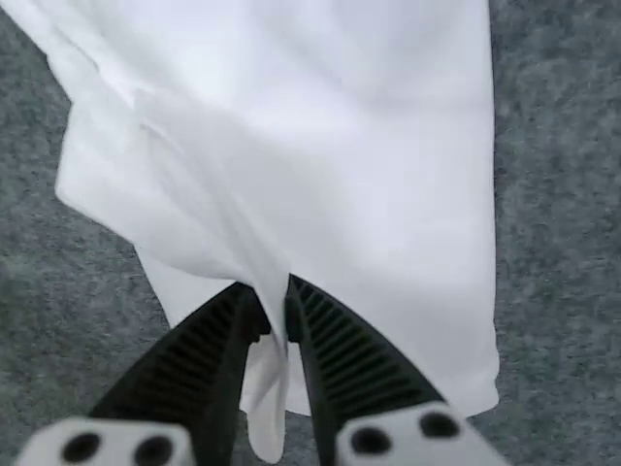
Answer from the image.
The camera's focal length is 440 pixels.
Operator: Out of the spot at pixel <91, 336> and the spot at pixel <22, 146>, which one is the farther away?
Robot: the spot at pixel <91, 336>
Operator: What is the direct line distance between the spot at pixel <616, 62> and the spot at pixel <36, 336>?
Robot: 239 mm
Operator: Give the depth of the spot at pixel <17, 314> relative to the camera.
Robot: 187 mm
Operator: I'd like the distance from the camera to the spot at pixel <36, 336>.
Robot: 192 mm
